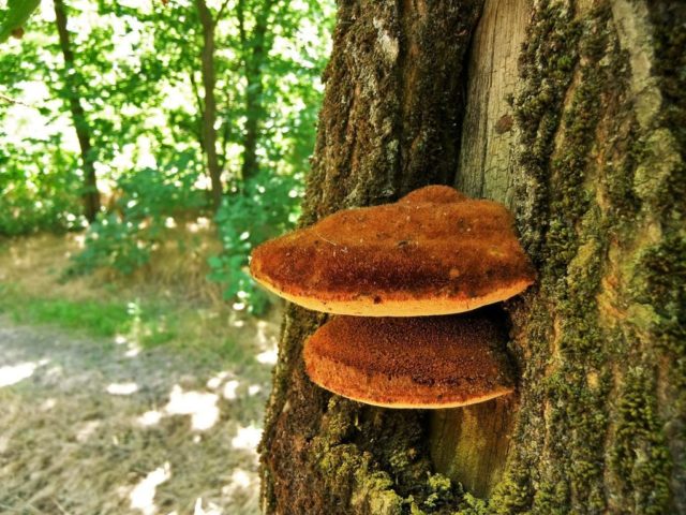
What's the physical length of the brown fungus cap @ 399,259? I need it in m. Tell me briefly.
It's about 0.19 m long.
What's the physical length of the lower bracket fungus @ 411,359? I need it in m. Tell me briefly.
It's about 0.15 m long.
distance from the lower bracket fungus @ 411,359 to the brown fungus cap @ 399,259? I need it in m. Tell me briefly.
I get 0.09 m.
